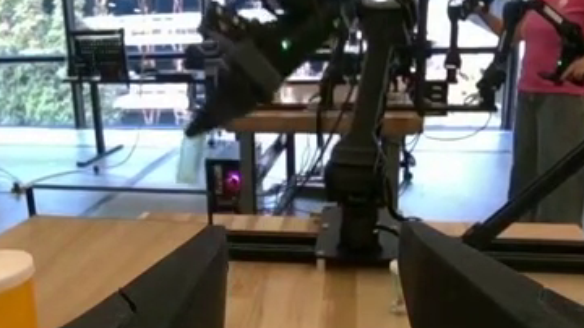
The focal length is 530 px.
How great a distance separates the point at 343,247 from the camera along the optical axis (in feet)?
2.535

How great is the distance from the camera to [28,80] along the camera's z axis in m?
4.240

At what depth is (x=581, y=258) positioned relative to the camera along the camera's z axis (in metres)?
0.742

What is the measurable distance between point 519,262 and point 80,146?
411.0 centimetres

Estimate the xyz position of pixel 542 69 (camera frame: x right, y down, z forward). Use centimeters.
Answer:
(92.0, -35.1, 197.7)

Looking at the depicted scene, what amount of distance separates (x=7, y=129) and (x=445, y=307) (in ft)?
16.144

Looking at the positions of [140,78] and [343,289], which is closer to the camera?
[343,289]

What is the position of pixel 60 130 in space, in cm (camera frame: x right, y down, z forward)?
(-194.7, -28.0, 429.8)

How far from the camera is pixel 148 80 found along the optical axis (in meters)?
3.895

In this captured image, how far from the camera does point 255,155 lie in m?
2.189

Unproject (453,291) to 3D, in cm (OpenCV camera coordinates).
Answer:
(2.5, 1.9, 8.2)

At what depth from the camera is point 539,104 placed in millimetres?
2025

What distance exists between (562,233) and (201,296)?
0.875 m

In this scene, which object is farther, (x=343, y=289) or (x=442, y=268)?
(x=343, y=289)

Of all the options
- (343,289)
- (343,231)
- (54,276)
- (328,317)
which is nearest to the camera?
(54,276)

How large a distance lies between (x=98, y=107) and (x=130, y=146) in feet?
1.309

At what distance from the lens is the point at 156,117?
4075 mm

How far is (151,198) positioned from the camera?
334.2 centimetres

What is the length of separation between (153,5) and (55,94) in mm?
1119

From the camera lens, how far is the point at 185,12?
403.2 cm

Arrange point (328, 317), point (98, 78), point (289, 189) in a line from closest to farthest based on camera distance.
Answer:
point (328, 317) → point (289, 189) → point (98, 78)

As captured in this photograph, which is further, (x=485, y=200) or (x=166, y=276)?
(x=485, y=200)

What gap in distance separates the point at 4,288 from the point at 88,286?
130mm
